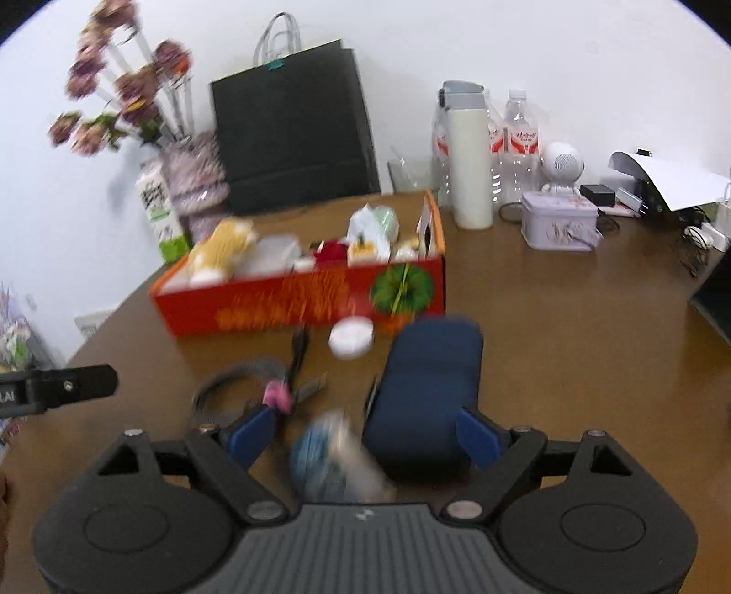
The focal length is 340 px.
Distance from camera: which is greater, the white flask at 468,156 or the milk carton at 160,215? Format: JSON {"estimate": "milk carton"}
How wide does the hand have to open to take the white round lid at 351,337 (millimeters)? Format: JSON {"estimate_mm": 42}
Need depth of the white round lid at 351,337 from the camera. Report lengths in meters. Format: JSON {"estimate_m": 0.304}
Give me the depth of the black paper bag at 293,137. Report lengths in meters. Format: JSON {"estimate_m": 0.470}
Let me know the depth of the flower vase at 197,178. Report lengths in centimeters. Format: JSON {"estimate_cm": 51.2}
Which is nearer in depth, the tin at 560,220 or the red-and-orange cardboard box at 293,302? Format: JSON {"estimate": "red-and-orange cardboard box"}
